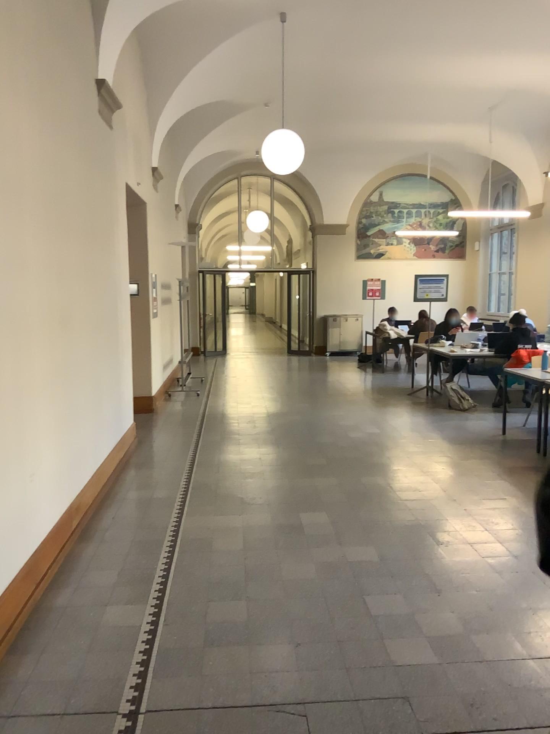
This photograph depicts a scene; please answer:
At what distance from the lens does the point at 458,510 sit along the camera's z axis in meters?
4.25

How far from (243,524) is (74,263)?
6.73 feet

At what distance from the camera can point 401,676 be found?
246 cm

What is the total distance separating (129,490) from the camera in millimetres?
4738

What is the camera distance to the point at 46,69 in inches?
135

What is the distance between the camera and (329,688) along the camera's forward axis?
239 centimetres

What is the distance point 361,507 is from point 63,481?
80.4 inches

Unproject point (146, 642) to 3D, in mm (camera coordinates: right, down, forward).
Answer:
(-566, 1254, 2695)

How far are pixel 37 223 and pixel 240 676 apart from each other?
2.40 meters

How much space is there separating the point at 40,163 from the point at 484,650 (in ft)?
10.6

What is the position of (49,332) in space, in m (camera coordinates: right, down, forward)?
(-1.25, -0.15, 3.37)

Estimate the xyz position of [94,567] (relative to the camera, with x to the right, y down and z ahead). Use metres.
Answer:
(-1.00, 1.17, 3.41)

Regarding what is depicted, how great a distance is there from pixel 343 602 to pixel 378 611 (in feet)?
0.58

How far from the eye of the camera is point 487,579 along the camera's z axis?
3.28 metres

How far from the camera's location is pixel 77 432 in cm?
401

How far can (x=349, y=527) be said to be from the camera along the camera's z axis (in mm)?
4004

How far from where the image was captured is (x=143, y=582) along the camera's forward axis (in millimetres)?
3258

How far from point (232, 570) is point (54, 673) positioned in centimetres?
114
